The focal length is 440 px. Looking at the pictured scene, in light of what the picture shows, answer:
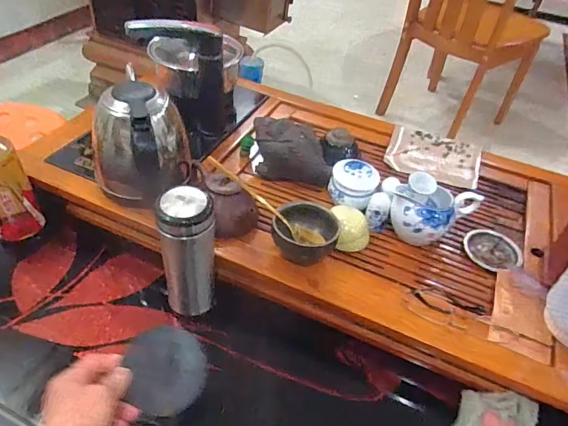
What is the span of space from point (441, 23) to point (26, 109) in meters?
1.265

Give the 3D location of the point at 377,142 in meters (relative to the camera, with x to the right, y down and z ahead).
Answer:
(0.165, -0.124, 0.769)

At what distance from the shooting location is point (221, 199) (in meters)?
0.562

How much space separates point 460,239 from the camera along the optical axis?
624mm

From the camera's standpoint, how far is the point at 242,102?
1005 mm

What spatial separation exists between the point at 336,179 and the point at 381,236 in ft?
0.336

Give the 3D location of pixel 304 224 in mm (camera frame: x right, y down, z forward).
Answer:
(26, 15, 551)

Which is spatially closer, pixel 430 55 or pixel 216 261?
pixel 216 261

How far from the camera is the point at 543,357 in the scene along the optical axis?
49.1 centimetres

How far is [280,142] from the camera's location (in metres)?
0.636

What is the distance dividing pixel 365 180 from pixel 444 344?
238 millimetres

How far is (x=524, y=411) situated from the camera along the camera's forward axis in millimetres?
488

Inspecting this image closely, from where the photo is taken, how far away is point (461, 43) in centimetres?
142.7

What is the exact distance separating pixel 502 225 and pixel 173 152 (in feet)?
1.621

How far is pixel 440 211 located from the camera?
22.20 inches

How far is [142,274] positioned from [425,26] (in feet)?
4.398

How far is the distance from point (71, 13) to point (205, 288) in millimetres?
1914

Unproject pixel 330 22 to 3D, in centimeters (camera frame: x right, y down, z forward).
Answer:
(18.7, -76.9, 176.9)

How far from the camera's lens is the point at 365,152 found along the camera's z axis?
0.732 meters

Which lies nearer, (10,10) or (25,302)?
(25,302)

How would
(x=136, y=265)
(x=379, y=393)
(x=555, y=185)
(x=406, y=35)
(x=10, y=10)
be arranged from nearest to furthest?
(x=379, y=393) < (x=136, y=265) < (x=555, y=185) < (x=406, y=35) < (x=10, y=10)

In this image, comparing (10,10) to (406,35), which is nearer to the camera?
(406,35)

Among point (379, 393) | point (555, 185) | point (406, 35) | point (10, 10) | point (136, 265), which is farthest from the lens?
point (10, 10)
